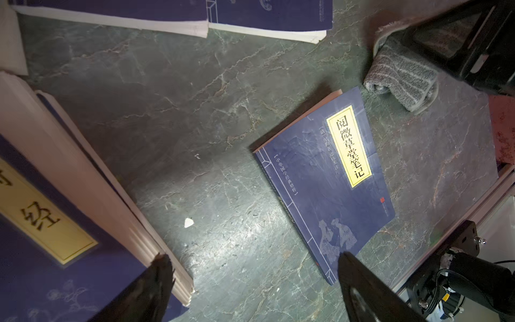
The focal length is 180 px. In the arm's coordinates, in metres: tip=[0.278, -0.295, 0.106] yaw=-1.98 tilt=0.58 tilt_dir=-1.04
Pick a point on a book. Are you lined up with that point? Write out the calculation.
Book: pixel (319, 160)
Going straight down, the gripper lands at: (222, 212)
Gap right in the image ≈ 0.112 m
Gap up in the image ≈ 0.049 m
Image right, in the arm's axes = (cos(yaw), sin(yaw)) = (cos(-1.98), sin(-1.98)) = (-0.398, -0.917)
Image up, in the arm's axes = (-sin(yaw), cos(yaw)) = (0.917, -0.398)
Move = gap right × image right + gap up × image up = 0.112 × (-0.398, -0.917) + 0.049 × (0.917, -0.398) = (0.000, -0.122) m
Target = tip + move = (0.278, -0.295) + (0.000, -0.122) = (0.278, -0.417) m
Length of the move = √(0.000² + (-0.122)²) = 0.122 m
Lined up (within 0.02 m)? 0.122 ≥ 0.02, so no
